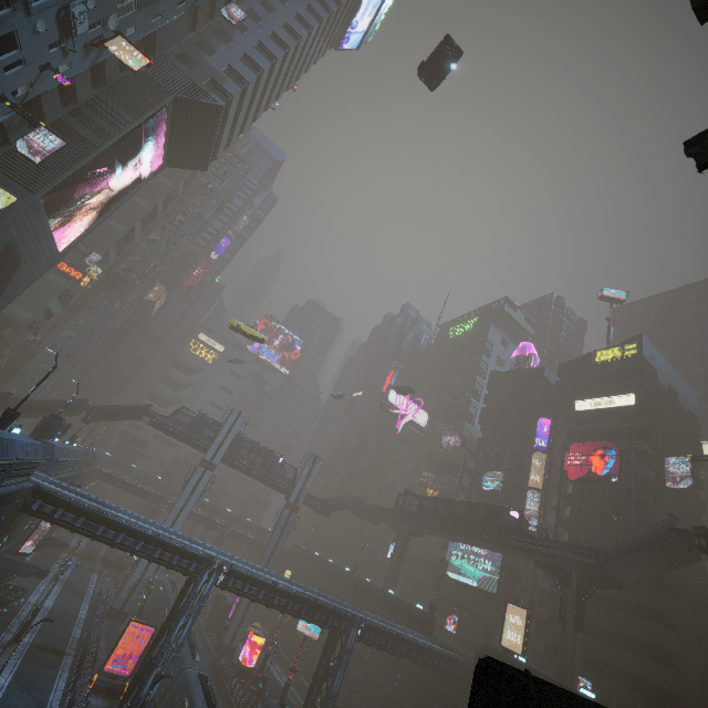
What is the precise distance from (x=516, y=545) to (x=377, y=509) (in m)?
25.2

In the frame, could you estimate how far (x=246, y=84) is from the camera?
3566 centimetres

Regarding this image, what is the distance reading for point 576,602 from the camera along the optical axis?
108 ft

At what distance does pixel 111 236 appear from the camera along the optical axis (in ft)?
178

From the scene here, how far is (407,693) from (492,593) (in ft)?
52.5

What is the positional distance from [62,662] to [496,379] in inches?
2695

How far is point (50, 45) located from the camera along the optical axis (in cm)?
2008

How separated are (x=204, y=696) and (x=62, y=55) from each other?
40.6 metres

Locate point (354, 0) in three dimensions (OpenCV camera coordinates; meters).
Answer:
(0.08, -51.08, 51.16)

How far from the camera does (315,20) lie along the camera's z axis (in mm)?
43344

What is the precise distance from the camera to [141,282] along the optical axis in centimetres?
7081

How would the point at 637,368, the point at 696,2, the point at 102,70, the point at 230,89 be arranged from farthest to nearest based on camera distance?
the point at 637,368 > the point at 230,89 > the point at 102,70 > the point at 696,2

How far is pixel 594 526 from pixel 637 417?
14949 mm

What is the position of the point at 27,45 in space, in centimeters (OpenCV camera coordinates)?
(-1731, -1632, 1875)

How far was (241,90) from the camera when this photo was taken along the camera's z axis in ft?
117

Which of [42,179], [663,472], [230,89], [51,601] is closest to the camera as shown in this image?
[42,179]

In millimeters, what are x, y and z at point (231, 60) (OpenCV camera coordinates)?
(-12172, -29246, 35250)

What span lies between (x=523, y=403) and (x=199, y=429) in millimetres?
51947

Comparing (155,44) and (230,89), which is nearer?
(155,44)

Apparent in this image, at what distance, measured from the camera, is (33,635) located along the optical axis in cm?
3073

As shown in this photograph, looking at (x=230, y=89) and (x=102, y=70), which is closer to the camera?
(x=102, y=70)

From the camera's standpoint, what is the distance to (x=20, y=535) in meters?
32.0

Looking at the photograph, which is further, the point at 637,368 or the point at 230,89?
the point at 637,368
